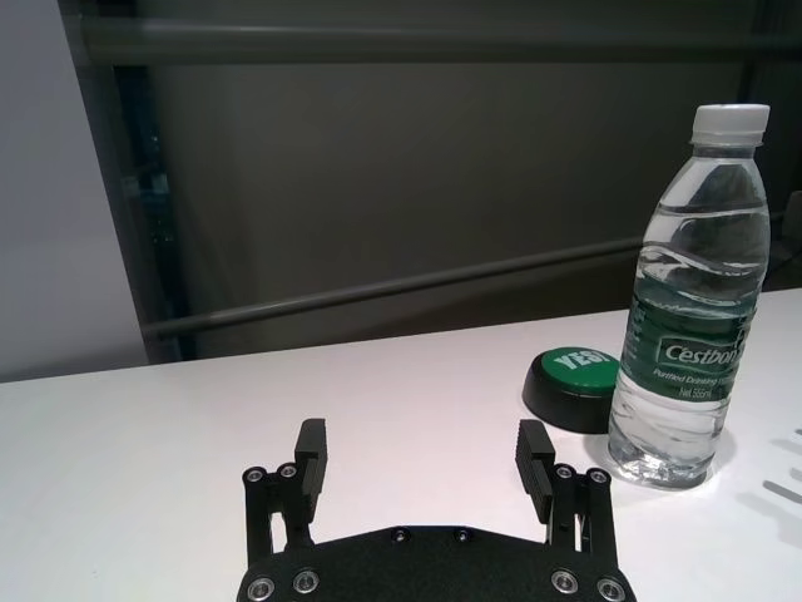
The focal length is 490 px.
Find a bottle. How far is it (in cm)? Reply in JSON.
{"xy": [703, 260], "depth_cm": 25.5}
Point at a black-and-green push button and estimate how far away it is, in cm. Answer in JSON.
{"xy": [569, 385], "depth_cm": 37.3}
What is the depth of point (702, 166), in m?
0.247
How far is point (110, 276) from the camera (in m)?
0.480
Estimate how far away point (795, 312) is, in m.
0.573
